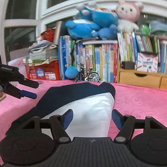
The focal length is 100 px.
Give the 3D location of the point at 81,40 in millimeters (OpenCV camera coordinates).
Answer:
(-17, -251, 530)

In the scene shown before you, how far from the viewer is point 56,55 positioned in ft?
1.986

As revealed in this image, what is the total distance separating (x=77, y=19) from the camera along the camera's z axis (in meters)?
0.507

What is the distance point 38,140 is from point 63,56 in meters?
0.574

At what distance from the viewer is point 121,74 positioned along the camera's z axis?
0.483 meters

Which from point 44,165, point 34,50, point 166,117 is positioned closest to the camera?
point 44,165

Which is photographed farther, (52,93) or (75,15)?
(75,15)

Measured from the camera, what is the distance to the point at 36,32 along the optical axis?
78.5 cm

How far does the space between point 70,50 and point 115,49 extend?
26.1 cm

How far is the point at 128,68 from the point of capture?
0.475m

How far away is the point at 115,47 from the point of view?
45.6 centimetres

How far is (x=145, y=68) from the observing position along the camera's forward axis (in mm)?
424

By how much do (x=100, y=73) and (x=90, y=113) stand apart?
1.270ft

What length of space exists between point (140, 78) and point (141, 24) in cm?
36.5

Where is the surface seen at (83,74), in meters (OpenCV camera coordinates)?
(0.000, -0.054, 0.591)

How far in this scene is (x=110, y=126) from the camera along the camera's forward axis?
250mm

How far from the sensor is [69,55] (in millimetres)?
568

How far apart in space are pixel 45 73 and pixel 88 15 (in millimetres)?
484

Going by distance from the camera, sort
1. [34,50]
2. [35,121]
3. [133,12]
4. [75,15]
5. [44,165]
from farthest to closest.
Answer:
1. [34,50]
2. [75,15]
3. [133,12]
4. [35,121]
5. [44,165]

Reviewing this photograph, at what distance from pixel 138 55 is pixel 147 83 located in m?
0.158

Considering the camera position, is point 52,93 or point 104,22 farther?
point 104,22

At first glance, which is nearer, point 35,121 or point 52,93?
point 35,121

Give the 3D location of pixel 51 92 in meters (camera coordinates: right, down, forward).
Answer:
(-0.112, 0.029, 0.322)
